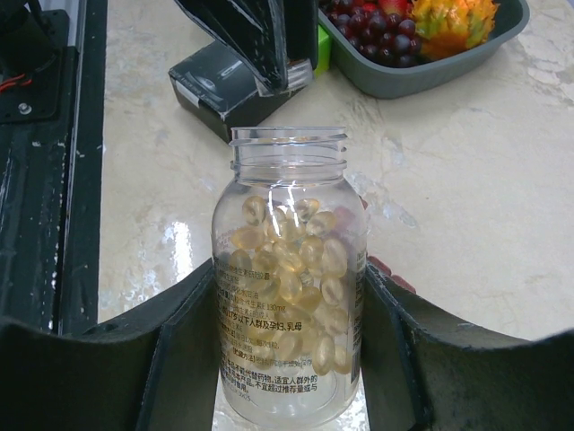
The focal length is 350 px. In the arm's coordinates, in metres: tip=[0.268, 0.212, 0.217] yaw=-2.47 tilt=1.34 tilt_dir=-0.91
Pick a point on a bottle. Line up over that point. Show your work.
Bottle: pixel (290, 226)
Going straight down, the gripper lands at: (290, 263)
Gap right in the picture ~ -0.001 m
Gap up in the picture ~ -0.008 m (as if seen from straight overhead; perspective puts the point's pixel above the landing spot)
Picture right, in the arm's axes = (cos(yaw), sin(yaw)) = (cos(-2.47), sin(-2.47)) = (-0.783, -0.622)
Picture up, in the arm's axes = (-sin(yaw), cos(yaw)) = (0.622, -0.783)
Move = gap right * picture right + gap up * picture up = -0.001 * (-0.783, -0.622) + (-0.008) * (0.622, -0.783) = (-0.004, 0.007) m
Target = tip + move = (0.268, 0.212) + (-0.004, 0.007) = (0.264, 0.219) m
Length of the move = sqrt((-0.004)**2 + 0.007**2) = 0.008 m
Already lined up (within 0.02 m)? 0.008 < 0.02, so yes
